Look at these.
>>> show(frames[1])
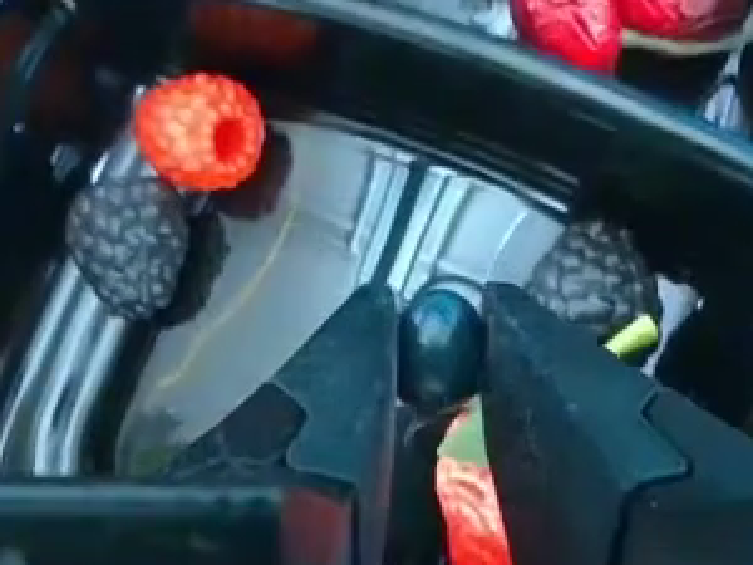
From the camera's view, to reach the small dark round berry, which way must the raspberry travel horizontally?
right

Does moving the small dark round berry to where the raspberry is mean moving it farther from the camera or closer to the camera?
farther

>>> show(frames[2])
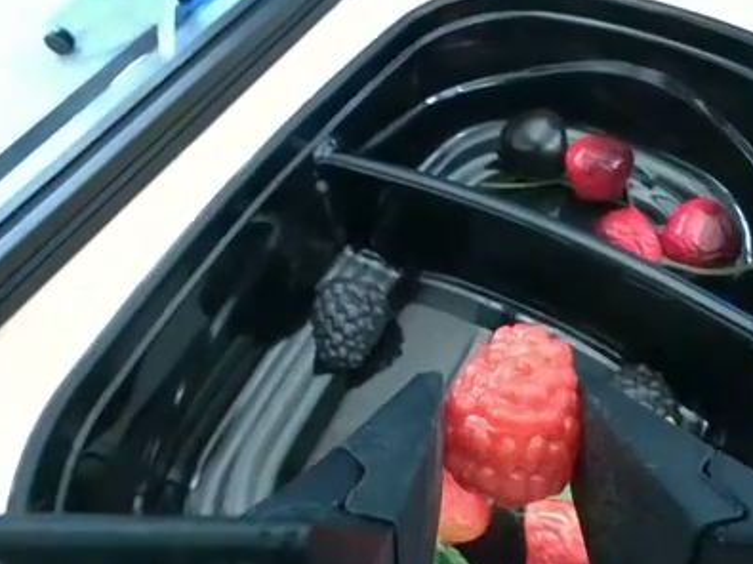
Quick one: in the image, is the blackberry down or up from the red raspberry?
up

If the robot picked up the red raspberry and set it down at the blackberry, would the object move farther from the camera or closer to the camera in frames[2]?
farther

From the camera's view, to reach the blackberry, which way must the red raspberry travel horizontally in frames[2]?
left

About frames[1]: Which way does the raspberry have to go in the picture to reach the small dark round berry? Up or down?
down

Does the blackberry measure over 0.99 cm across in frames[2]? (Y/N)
Y

